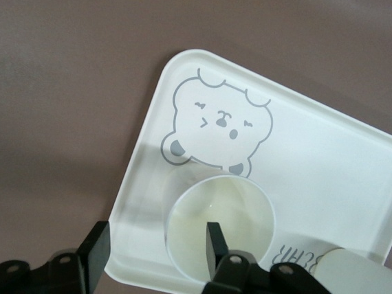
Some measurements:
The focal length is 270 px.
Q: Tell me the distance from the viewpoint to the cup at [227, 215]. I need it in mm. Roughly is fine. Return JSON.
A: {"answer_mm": 243}
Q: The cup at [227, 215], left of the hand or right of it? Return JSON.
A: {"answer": "right"}
